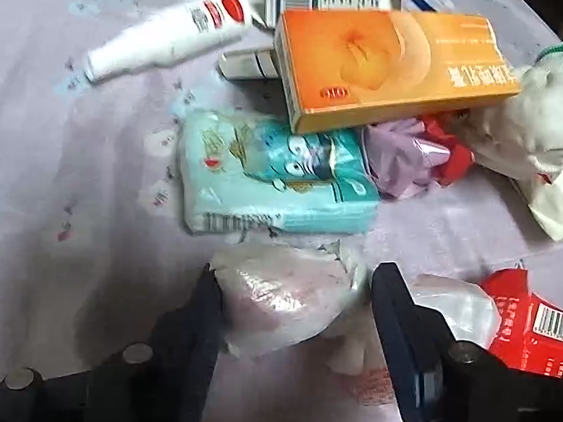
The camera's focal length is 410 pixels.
If someone viewed this photo upside down, would the white spray tube look lower than the tissue pack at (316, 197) to them? yes
Turn this photo 90° to the right: does the tissue pack end up above or below the white spray tube? below
Numbering them 1 and 2 from the left in this photo, which gets number 1, the white spray tube or the tissue pack? the white spray tube
